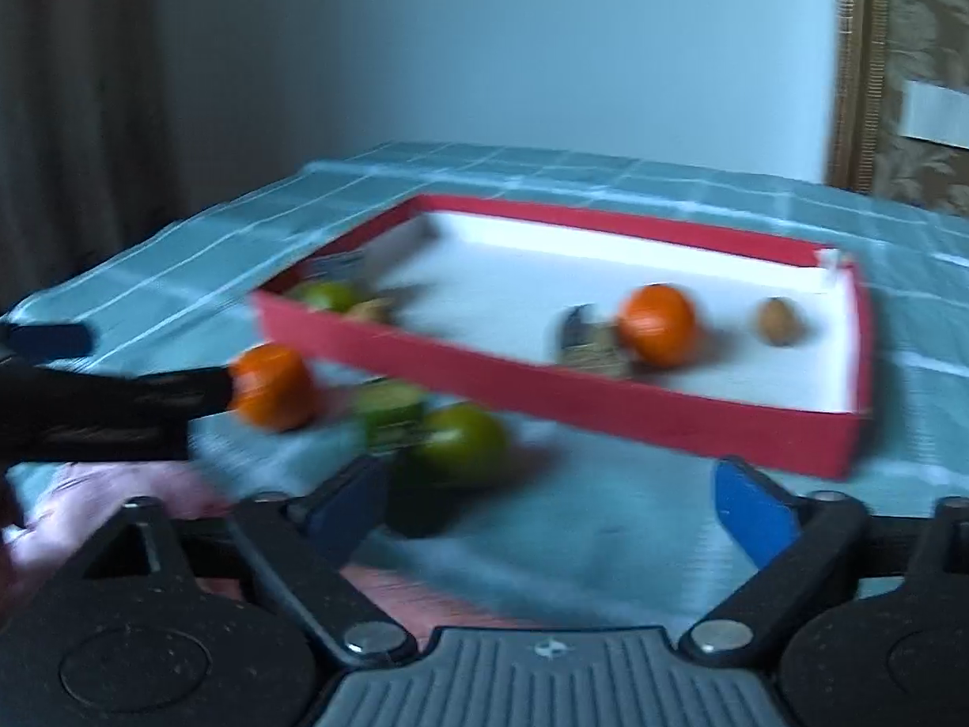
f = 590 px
Scanning the photo from top to bottom, do you reach the lime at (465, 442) after the small orange at (658, 324)?
Yes.
Someone behind the camera has a finger on the lime. Should I tell them to slide it left or right to reach the small orange at (658, 324)?
Right.
A puck slides from the small orange at (658, 324) horizontally toward the left border of the image. Will it go over the image's central vertical line?
Yes.
Which way should I push the brown nut at (781, 327) to get it closer to the lime: left or right, from the camera's view?
Left.
If y coordinates were measured upward from the bottom edge of the photo, which of the small orange at (658, 324) or the lime would have the smaller y?
The lime.
